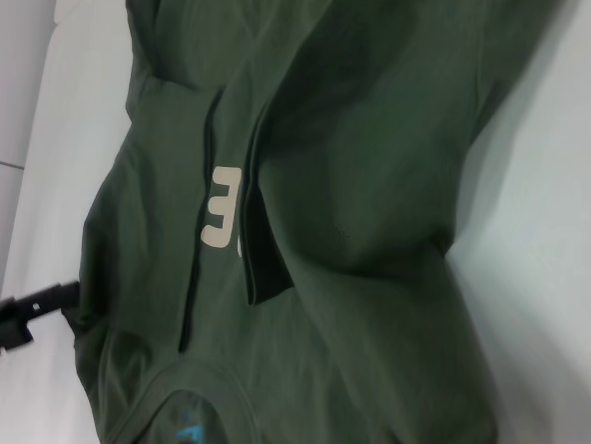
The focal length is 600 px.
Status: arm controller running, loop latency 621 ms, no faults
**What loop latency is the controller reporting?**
621 ms

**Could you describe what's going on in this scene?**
A dark green shirt lies on a pale, smooth surface with its sleeves folded over the front, partly covering a light-coloured print. A bit of blue shows inside the neck opening near the bottom, and a black gripper-like part reaches in from the left, touching or close to the fabric.

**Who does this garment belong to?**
I can't tell from the photo who owns it.

**quick q: point [466, 405] farther from cam than the shirt at [361, 187]? Return a boolean.**
false

**Compute the norm of the vector from point [466, 405] to the shirt at [361, 187]. Use a full sentence.**
Taking depth into account, point [466, 405] and the shirt at [361, 187] are 0.102 meters apart.

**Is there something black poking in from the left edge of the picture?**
Yes, there is.

